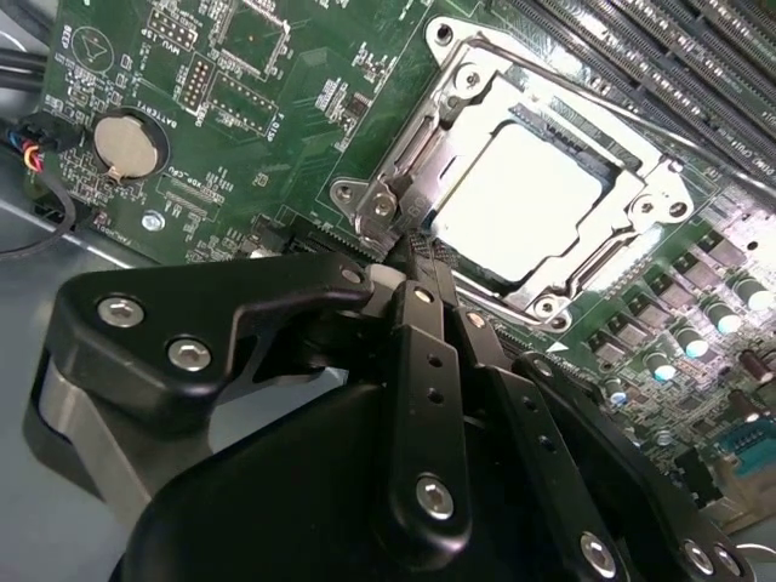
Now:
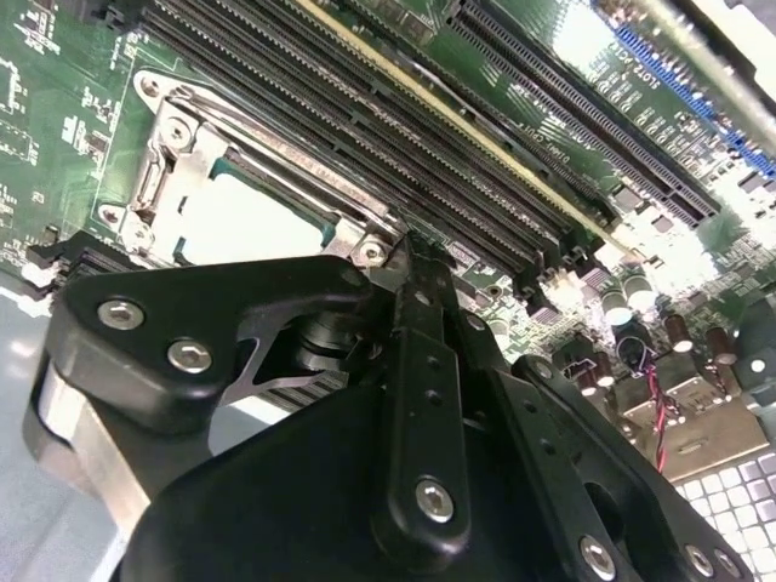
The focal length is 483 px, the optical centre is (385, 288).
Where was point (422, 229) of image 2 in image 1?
[695, 181]
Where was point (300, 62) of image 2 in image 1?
out of view
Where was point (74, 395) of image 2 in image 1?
on the gripper
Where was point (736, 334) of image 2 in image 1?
out of view
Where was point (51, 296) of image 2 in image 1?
hidden
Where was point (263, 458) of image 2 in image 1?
on the gripper
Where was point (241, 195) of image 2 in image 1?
[525, 149]
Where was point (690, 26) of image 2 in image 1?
out of view
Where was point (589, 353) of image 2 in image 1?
out of view
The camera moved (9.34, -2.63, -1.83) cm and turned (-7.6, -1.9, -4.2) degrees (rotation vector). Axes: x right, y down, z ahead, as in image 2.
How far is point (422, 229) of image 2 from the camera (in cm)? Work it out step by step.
Match in image 1: (695, 181)
Lens distortion: small
Corrected for the turn = (695, 181) rotated by (7.6, 1.9, 4.2) degrees = (740, 134)
Shift in x = 740 - 422 = 318 px
Pixels from centre = 740 - 385 = 355 px
Depth = (focal length * move right - pixels from centre * move ahead) / shift = (483 * 9.34 - 355 * (-1.83)) / 318 = (4511.22 - (-649.65)) / 318 = 5160.87 / 318 = 16.2 cm
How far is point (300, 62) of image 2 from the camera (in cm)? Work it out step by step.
Match in image 1: out of view, so can't triangulate
Estimated depth ~ 12.6 cm
